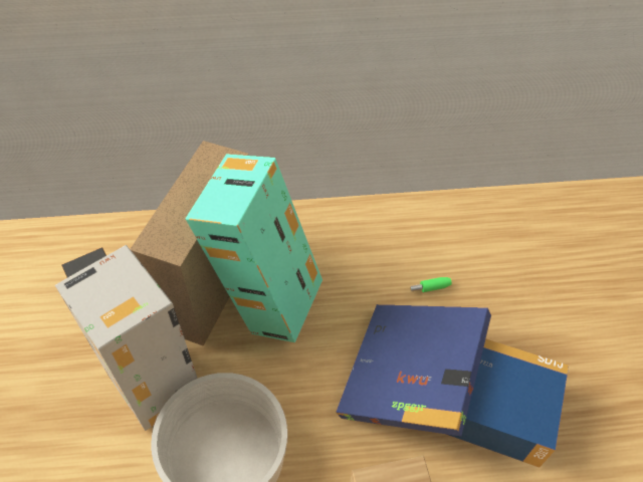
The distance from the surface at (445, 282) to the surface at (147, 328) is 11 inches.
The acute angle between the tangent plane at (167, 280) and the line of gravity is 0 deg.
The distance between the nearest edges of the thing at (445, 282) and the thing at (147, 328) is 8 inches.
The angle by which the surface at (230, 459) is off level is 0 deg.
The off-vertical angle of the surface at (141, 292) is 90 deg.
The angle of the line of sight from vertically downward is 37 deg.
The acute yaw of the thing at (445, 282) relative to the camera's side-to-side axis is 13 deg.
